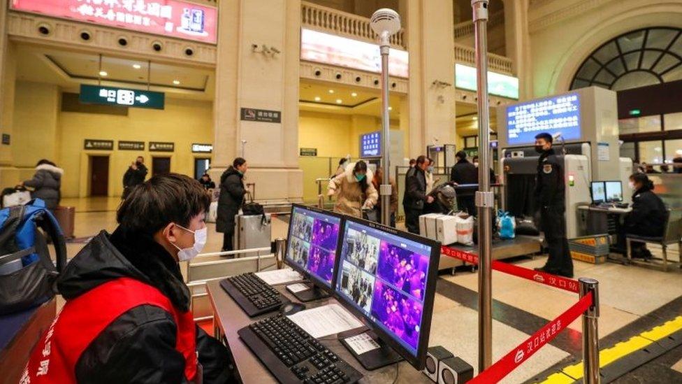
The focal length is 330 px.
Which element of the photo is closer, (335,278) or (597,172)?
(335,278)

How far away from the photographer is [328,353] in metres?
1.07

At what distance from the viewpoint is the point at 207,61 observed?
812cm

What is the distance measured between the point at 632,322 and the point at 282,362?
317 cm

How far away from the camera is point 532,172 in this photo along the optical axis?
5629mm

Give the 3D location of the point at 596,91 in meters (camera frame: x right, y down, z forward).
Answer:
(4.22, -1.66, 5.46)

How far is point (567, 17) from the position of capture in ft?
39.5

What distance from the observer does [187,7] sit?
7785 mm

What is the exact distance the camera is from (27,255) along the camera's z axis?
207cm

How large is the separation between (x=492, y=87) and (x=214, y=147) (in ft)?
32.4

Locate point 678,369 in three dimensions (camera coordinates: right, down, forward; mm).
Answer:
(2131, 1122, 2090)

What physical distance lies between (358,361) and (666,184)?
7.27 meters

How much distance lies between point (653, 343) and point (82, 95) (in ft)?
31.1

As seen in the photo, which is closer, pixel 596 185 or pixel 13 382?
pixel 13 382

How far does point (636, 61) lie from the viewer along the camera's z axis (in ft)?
34.9

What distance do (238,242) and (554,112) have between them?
5.90 meters

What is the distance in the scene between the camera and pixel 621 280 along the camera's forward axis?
386 centimetres

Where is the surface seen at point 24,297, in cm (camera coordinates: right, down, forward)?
(-186, 62, 195)

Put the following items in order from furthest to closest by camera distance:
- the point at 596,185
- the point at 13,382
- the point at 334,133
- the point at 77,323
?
the point at 334,133 > the point at 596,185 > the point at 13,382 > the point at 77,323

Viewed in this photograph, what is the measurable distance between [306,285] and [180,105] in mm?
15152

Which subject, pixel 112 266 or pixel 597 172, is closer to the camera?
pixel 112 266

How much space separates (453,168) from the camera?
6305 mm

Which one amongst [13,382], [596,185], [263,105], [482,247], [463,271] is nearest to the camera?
[482,247]
